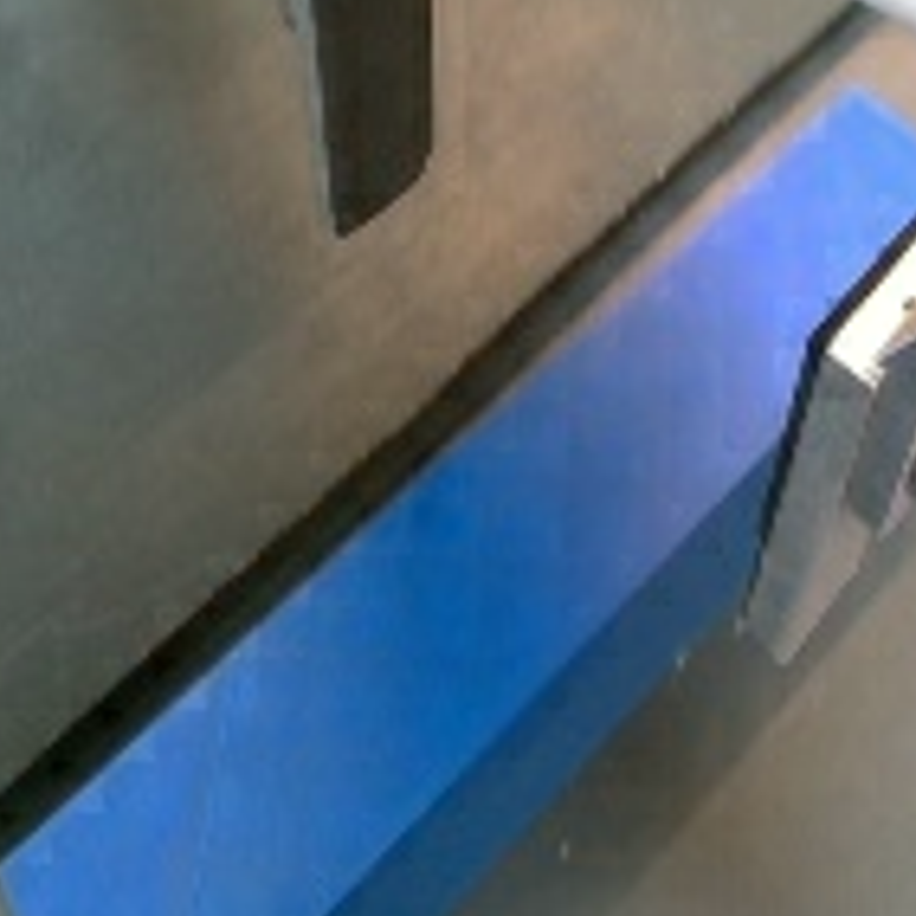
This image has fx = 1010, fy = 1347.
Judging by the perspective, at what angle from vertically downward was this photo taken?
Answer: around 39°
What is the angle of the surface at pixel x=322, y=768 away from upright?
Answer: around 89°
